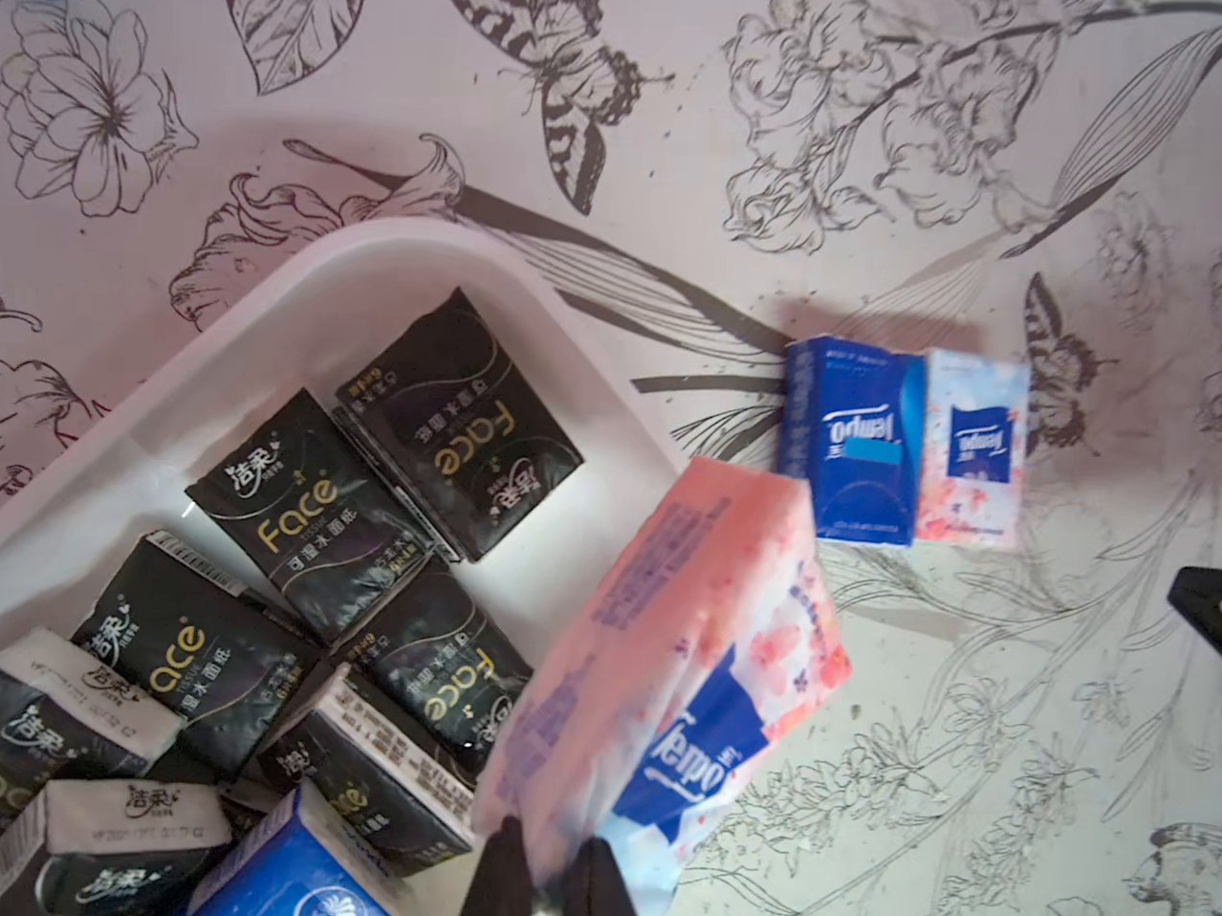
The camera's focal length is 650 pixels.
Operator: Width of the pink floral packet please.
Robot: 3.4 cm
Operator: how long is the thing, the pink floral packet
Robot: 6.0 cm
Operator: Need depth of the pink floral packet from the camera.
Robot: 8.3 cm
